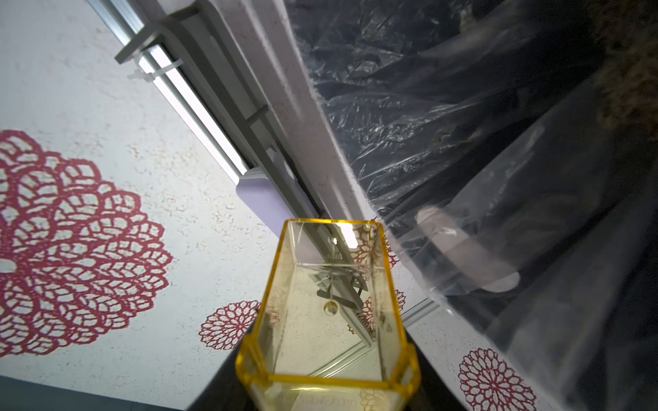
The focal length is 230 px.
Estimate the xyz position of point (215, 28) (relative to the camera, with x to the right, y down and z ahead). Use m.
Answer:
(-0.091, -0.133, 0.189)

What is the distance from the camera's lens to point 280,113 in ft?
1.12

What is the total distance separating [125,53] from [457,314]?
325mm

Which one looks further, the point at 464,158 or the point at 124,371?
the point at 124,371

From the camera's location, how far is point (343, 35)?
0.517ft

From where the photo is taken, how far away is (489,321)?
0.12 metres

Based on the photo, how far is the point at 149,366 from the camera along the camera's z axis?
1.631 ft

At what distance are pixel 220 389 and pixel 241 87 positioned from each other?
0.21m

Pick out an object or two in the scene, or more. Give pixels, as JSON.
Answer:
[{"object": "yellow tray", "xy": [331, 313]}]

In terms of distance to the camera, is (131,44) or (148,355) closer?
(131,44)

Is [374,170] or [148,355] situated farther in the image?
[148,355]

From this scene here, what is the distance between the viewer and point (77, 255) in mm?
332

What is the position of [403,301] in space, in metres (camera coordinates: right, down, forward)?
(0.256, 0.309, 0.761)

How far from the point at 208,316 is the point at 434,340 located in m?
0.69

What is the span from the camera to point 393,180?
0.652 feet

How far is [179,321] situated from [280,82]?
0.47 m

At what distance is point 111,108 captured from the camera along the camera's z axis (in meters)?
0.27

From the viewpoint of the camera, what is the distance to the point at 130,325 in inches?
16.70
